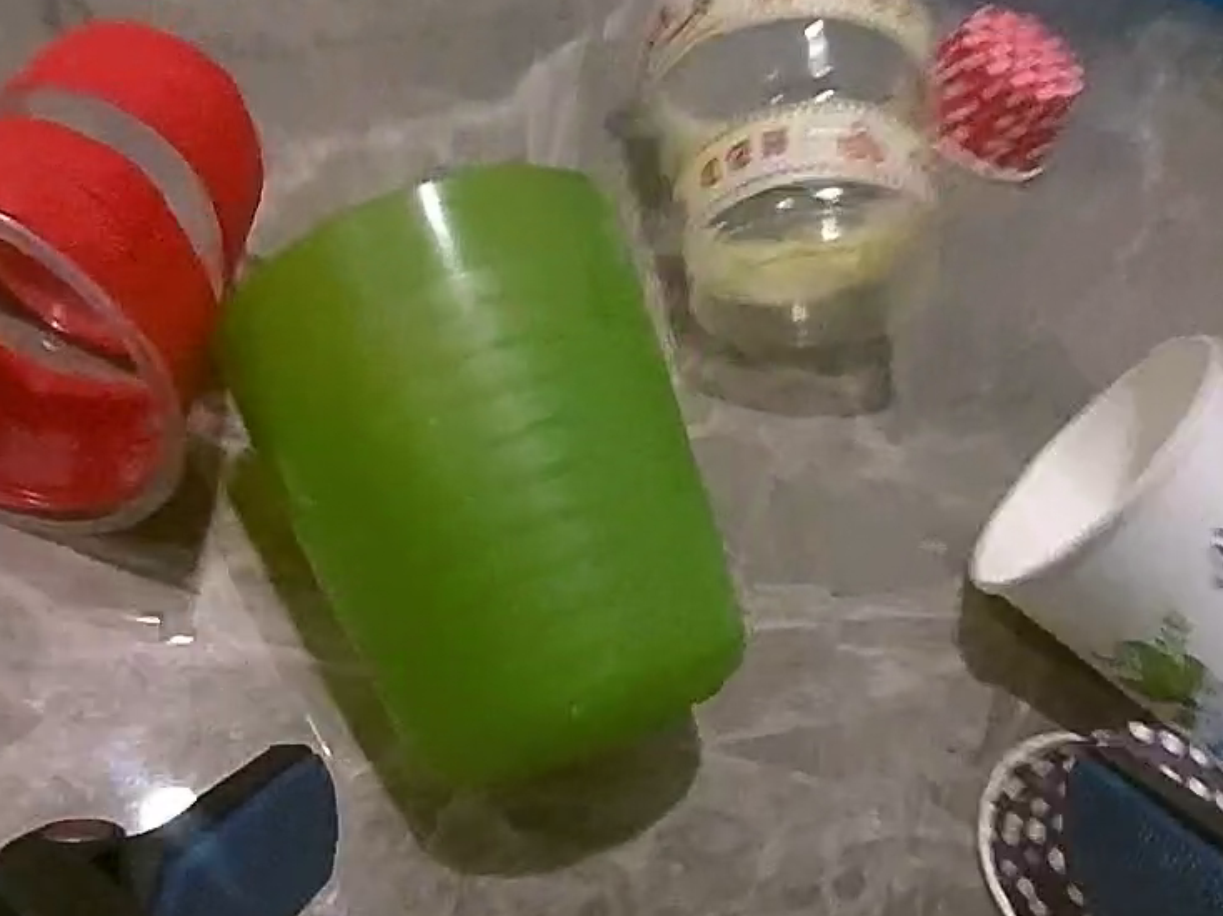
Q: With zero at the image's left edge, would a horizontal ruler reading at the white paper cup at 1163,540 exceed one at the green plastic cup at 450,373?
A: Yes
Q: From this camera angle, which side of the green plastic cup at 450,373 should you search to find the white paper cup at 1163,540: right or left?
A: Right
